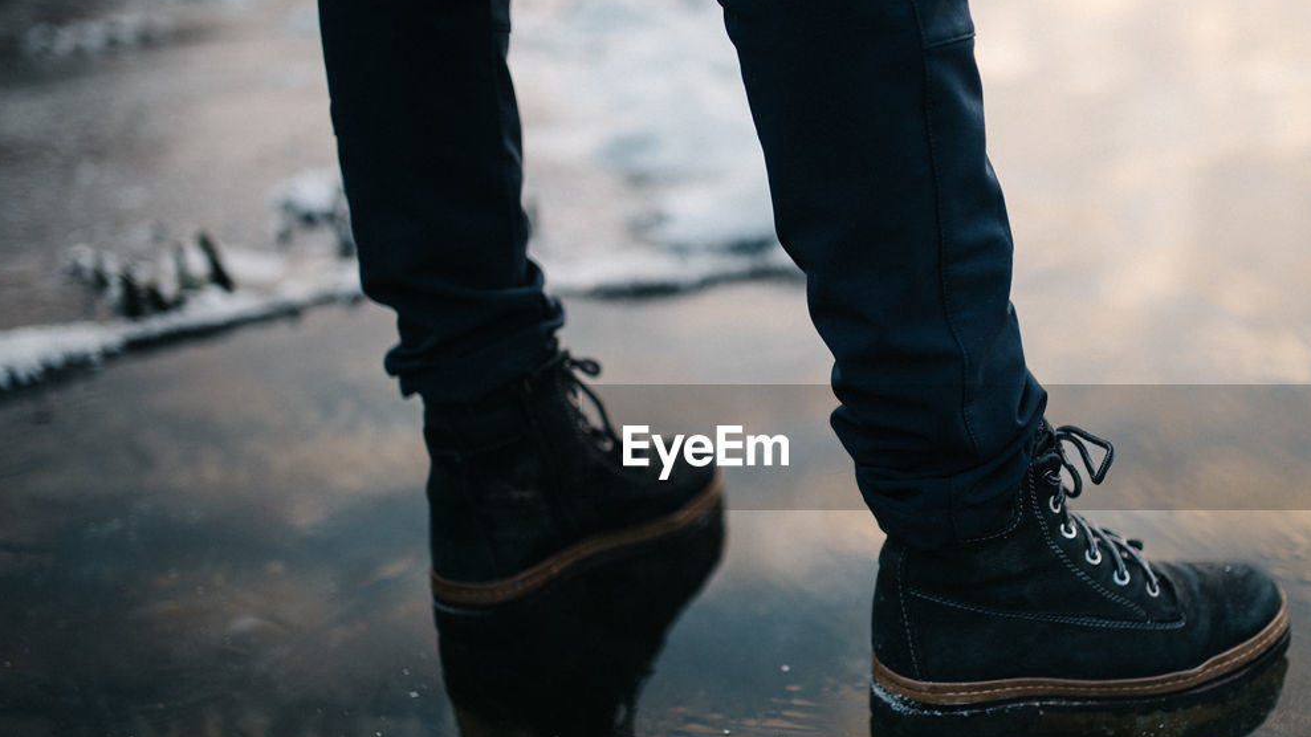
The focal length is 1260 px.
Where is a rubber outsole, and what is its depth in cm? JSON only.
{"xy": [1083, 684], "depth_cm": 87.1}
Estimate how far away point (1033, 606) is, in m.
0.863
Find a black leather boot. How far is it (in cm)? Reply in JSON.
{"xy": [1059, 607], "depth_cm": 86.5}
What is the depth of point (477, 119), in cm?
90.0
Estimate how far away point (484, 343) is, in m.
0.950
